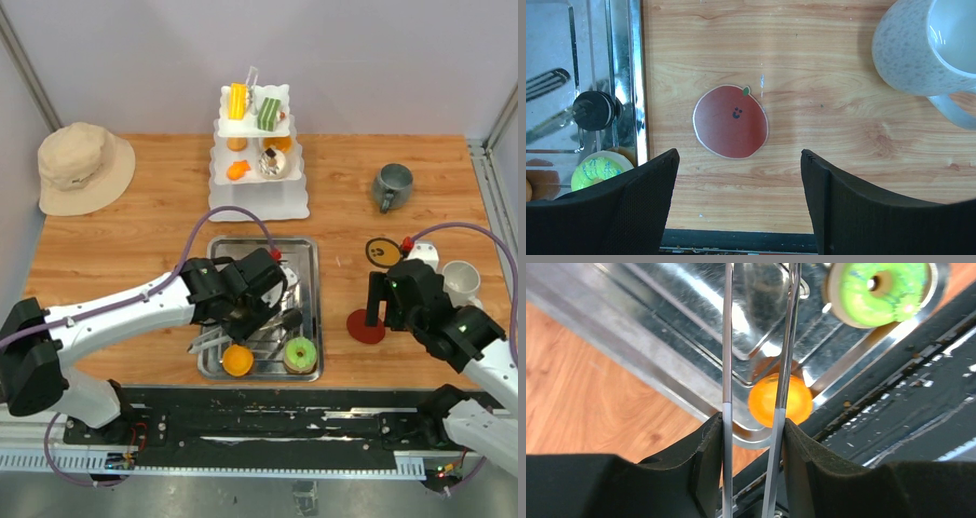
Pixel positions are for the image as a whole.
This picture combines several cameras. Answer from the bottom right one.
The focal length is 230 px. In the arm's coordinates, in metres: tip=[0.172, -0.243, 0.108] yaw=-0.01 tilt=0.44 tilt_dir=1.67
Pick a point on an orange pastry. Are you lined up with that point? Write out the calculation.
Orange pastry: at (798, 402)
Spot straight below the gripper: (759, 379)
Error right in the image ≈ 0.038 m
Error up in the image ≈ -0.023 m
Image right, in the arm's axes = (cos(yaw), sin(yaw)) = (cos(-0.01), sin(-0.01)) = (1.000, -0.010)
Image up, in the arm's axes = (-sin(yaw), cos(yaw)) = (0.010, 1.000)
Move = error right × image right + error up × image up = 0.038 × (1.000, -0.010) + (-0.023) × (0.010, 1.000) = (0.038, -0.023) m
Goal = tip + move = (0.172, -0.243) + (0.038, -0.023) = (0.210, -0.266) m
Distance to move = √(0.038² + (-0.023)²) = 0.044 m
Lined up (within 0.02 m)? 0.044 ≥ 0.02, so no
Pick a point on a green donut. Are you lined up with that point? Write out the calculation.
Green donut: at (881, 286)
Spot straight below the gripper: (759, 379)
Error right in the image ≈ 0.092 m
Error up in the image ≈ 0.082 m
Image right, in the arm's axes = (cos(yaw), sin(yaw)) = (cos(-0.01), sin(-0.01)) = (1.000, -0.010)
Image up, in the arm's axes = (-sin(yaw), cos(yaw)) = (0.010, 1.000)
Move = error right × image right + error up × image up = 0.092 × (1.000, -0.010) + 0.082 × (0.010, 1.000) = (0.093, 0.081) m
Goal = tip + move = (0.172, -0.243) + (0.093, 0.081) = (0.265, -0.162) m
Distance to move = √(0.093² + 0.081²) = 0.123 m
Lined up (within 0.02 m)? 0.123 ≥ 0.02, so no
